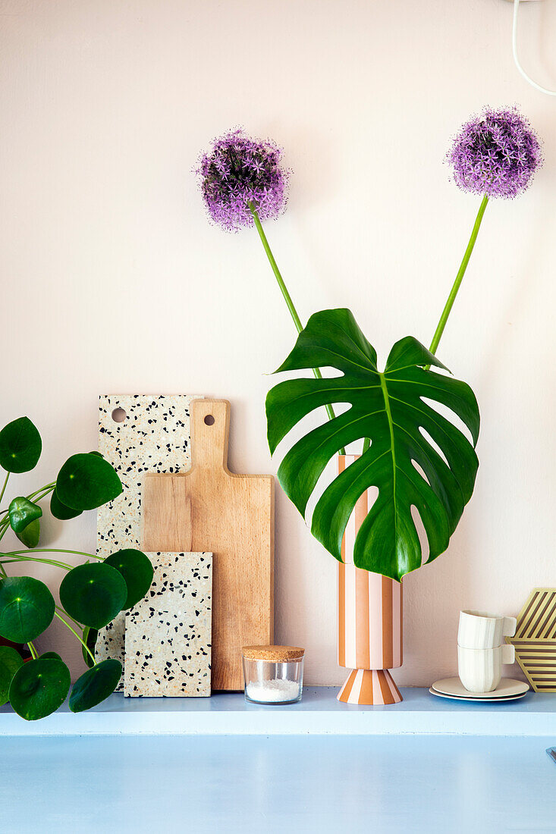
Which is greater in size, the ceramic saucer at <465, 694> or the orange and white striped vase at <365, 619>?
the orange and white striped vase
Could a parallel gripper set to 0.04 m close around the glass jar? Answer yes or no.
no
I'd like to know the distance between the glass jar at <273, 674> and the white mug with handle at <484, 630>. Roughly is fine.
0.3 m
Please report the distance between the lens and the orange and white striped vase at <365, 619>. Roughly is fine.
1.5 m
Does the white mug with handle at <484, 630> measure less than 0.1 m from side to side? Answer yes or no.
yes
